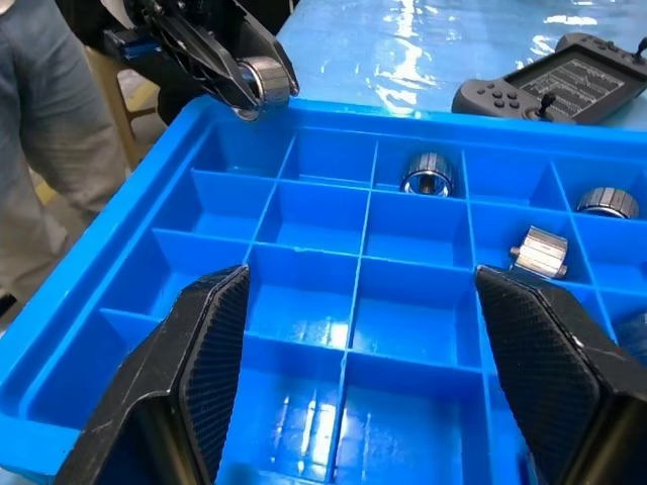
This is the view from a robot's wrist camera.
(1) Does the surface at x=199, y=393 or the surface at x=429, y=411 sit farther from the camera?
Solution: the surface at x=429, y=411
(2) distance from camera to the surface at x=200, y=356? Use centimetres.
Solution: 6.7 cm
(3) Less than 76 cm from the camera: is that where the surface at x=579, y=85 is?
Solution: yep
(4) Measure how far the surface at x=200, y=356 and the surface at x=429, y=411 are from each other. Use centimetres.
Solution: 12.1 cm
(5) So how far away from us is the surface at x=334, y=325 in this picture? Use centimetres.
Solution: 18.6 cm
(6) So how far away from us is the surface at x=278, y=150 in this picture? Use centimetres.
Solution: 23.7 cm
(7) What's the depth of the surface at x=171, y=373 in this frame? Use centimetres.
Solution: 6.1 cm
